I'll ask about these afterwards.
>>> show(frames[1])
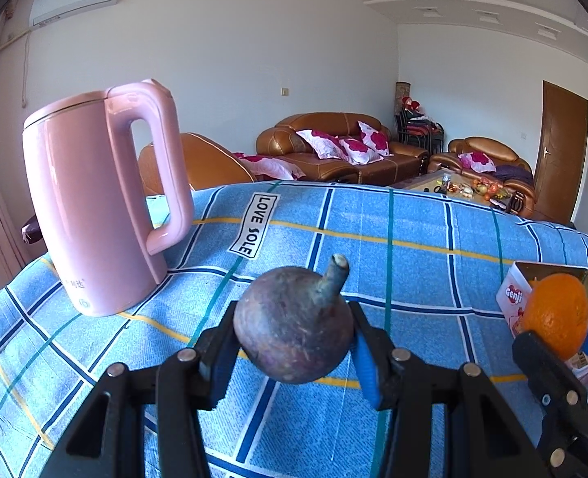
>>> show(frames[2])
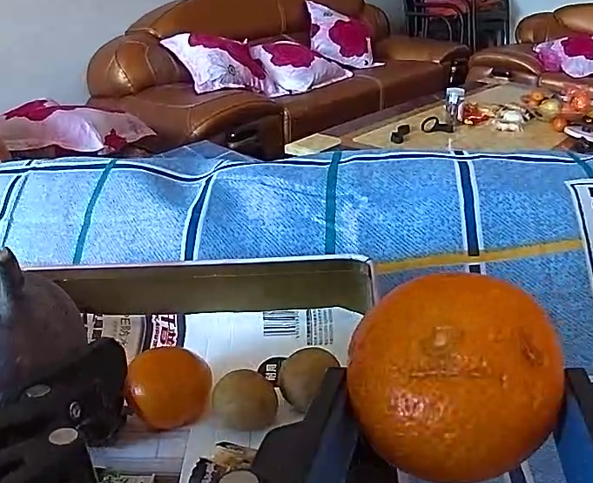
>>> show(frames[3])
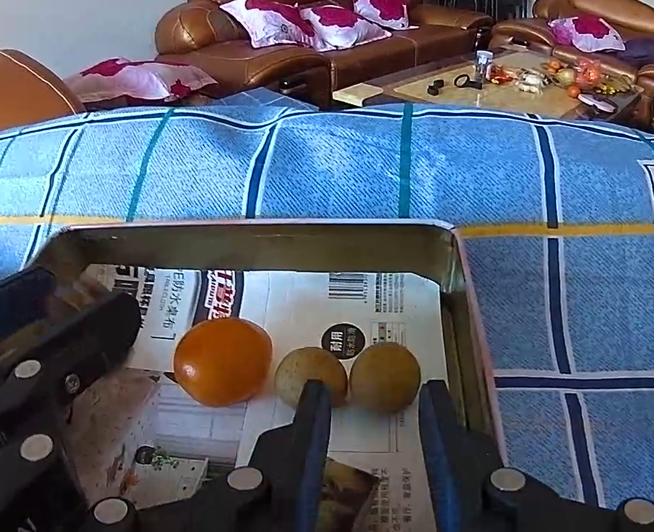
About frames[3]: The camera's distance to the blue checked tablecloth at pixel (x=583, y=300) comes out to 8 in.
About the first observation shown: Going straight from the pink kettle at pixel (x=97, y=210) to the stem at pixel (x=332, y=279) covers 8 in.
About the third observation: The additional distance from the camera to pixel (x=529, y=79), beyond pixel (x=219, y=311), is 49 in.
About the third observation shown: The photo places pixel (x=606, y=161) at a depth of 8 in.
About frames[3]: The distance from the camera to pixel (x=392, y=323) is 8 in.
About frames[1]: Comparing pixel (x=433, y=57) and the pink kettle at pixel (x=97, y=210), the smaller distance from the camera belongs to the pink kettle at pixel (x=97, y=210).
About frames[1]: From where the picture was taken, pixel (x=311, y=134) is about 85 in away.
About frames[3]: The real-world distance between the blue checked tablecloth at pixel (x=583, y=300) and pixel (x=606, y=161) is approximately 3 in.
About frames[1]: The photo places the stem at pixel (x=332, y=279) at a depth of 3 in.
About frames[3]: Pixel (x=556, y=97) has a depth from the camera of 54 in.
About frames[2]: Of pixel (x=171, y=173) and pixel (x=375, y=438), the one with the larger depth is pixel (x=171, y=173).
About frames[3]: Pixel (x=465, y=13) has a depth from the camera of 111 in.
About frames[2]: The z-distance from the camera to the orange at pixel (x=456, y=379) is 4 in.
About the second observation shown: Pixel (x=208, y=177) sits 13 in from the camera.
